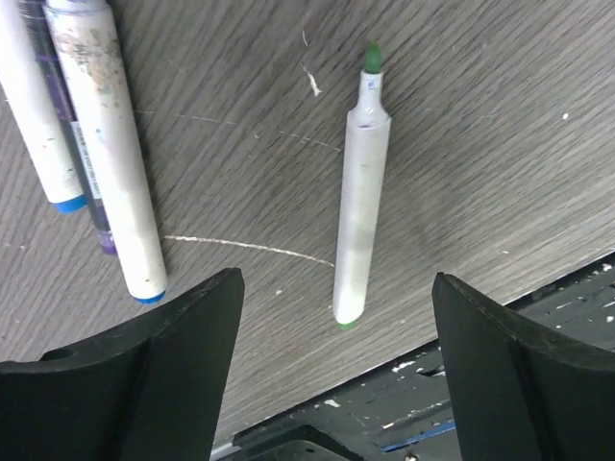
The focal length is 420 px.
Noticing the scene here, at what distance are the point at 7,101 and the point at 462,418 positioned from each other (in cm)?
17.1

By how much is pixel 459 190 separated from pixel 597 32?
55mm

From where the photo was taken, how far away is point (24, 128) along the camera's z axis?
0.440ft

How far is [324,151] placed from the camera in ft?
0.433

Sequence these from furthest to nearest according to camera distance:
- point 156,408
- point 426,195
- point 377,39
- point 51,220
point 51,220, point 426,195, point 377,39, point 156,408

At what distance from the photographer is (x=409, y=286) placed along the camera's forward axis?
0.542 ft

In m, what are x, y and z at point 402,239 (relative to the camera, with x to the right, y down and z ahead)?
(0.035, 0.003, 0.150)

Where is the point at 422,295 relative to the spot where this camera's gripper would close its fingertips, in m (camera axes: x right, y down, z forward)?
(0.037, 0.008, 0.018)

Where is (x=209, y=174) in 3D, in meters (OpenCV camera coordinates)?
(-0.033, -0.019, 0.146)

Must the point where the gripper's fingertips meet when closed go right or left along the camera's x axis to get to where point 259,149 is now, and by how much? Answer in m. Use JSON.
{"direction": "left", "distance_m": 0.025}

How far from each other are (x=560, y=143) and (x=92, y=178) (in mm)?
149

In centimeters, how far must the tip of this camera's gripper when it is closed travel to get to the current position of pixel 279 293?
4.0

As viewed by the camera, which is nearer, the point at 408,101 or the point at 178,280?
the point at 408,101

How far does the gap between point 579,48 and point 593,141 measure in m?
0.029

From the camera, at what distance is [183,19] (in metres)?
0.114

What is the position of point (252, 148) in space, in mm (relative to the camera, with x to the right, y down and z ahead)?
(-17, -26, 136)

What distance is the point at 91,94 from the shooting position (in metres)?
0.118

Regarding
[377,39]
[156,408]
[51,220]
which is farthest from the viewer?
[51,220]

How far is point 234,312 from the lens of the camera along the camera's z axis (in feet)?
0.472

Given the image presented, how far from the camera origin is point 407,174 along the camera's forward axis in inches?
5.18

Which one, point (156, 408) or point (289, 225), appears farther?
point (289, 225)

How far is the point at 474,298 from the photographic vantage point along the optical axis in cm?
10.9

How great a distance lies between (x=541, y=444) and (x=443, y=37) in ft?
0.308

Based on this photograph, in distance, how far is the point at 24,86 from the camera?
0.414ft

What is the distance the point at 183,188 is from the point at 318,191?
1.93 inches

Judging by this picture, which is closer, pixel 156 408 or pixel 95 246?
pixel 156 408

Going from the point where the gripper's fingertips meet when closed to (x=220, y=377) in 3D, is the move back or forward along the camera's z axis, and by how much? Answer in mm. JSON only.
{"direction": "back", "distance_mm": 21}
